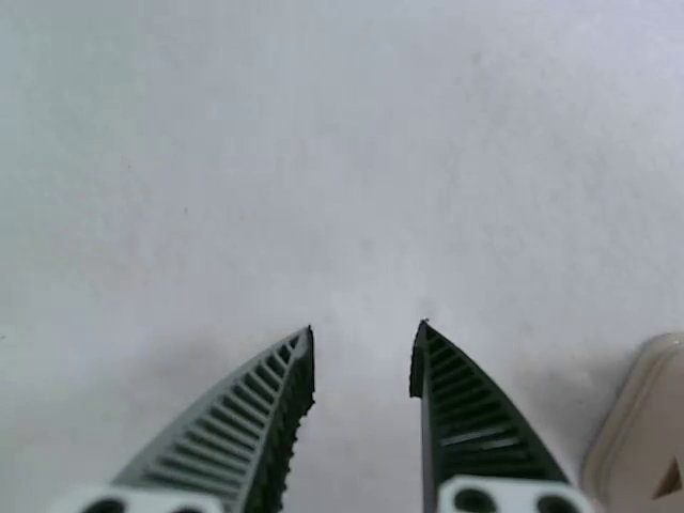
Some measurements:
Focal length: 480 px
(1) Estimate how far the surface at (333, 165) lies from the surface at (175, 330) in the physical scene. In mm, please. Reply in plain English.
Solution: The estimated distance from the surface at (333, 165) to the surface at (175, 330) is 73 mm.
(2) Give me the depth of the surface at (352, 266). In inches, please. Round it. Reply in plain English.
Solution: Seen from the camera, the surface at (352, 266) lies at a depth of 6 in.
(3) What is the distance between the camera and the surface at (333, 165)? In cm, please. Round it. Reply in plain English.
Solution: The camera is separated from the surface at (333, 165) by 16 cm.
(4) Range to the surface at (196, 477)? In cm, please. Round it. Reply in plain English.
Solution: The range from the camera to the surface at (196, 477) is 8 cm.
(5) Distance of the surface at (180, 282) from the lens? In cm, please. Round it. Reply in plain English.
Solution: The estimated depth of the surface at (180, 282) from the camera is 15 cm.
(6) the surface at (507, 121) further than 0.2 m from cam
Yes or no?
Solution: No.
